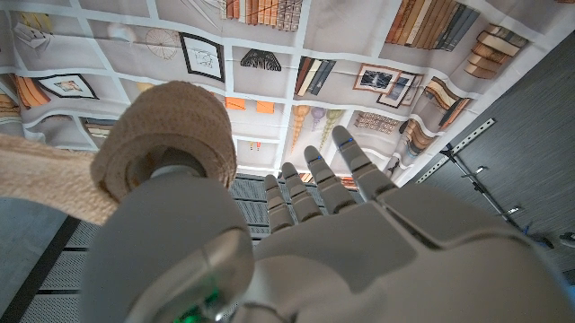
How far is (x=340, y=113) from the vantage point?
26.58 inches

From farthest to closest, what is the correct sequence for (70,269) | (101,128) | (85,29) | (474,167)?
(474,167), (70,269), (101,128), (85,29)

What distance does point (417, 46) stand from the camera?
1.754 feet

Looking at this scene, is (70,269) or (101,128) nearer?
(101,128)

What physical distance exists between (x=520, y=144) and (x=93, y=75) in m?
2.09

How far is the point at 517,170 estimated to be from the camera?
1.23m

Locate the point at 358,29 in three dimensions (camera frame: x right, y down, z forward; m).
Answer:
(0.188, -0.316, 0.502)

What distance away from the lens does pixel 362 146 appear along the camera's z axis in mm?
782

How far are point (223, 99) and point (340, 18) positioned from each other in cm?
38.4

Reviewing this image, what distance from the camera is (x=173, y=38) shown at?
50.9 cm

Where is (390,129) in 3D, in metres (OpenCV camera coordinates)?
(0.383, -0.120, 0.714)

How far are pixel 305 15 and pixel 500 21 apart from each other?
18.52 inches

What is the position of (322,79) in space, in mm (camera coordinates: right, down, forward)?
(115, -236, 591)

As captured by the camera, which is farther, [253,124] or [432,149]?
[432,149]

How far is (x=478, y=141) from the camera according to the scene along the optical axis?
1.44 m

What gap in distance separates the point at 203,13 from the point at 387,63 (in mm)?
494

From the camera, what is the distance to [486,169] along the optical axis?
1384 millimetres

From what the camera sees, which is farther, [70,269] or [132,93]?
[70,269]

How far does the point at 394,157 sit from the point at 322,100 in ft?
1.38

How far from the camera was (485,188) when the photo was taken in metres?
1.38

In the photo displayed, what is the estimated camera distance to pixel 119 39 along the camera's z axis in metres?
0.49

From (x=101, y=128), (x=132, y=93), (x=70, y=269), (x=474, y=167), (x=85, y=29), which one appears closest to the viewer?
(x=85, y=29)

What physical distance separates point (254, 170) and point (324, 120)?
1.198ft
